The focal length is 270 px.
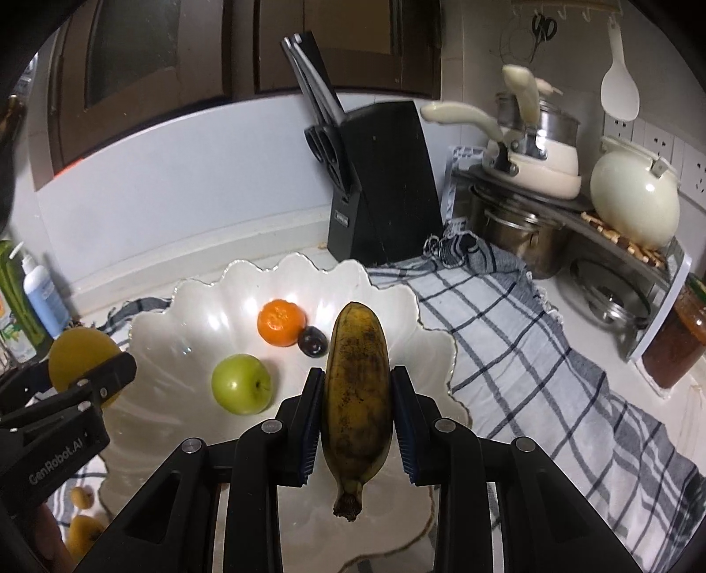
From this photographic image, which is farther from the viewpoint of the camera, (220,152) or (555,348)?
(220,152)

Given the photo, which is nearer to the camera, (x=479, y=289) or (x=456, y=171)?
(x=479, y=289)

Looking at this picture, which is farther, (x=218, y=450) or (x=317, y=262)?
(x=317, y=262)

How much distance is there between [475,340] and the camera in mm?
273

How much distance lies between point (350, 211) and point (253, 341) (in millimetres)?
197

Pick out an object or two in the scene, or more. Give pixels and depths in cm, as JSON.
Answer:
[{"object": "brown-spotted yellow banana", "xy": [358, 397], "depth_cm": 9.8}, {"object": "grey-and-white checked cloth", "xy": [520, 352], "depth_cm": 25.0}]

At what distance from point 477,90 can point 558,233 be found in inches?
12.61

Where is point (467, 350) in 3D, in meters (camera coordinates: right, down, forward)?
(0.115, 0.049, 0.264)

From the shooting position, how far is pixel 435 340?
0.616 ft

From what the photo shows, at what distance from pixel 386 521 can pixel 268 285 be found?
236mm

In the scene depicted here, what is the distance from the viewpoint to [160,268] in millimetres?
345

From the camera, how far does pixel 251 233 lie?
0.39 m

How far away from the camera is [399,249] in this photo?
380 millimetres

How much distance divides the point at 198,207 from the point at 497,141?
43.6 cm

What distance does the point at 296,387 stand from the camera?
22.6cm

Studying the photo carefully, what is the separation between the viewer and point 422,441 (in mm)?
73

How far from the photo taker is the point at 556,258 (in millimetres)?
346

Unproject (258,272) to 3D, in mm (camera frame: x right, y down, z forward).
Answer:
(-103, -32, 271)
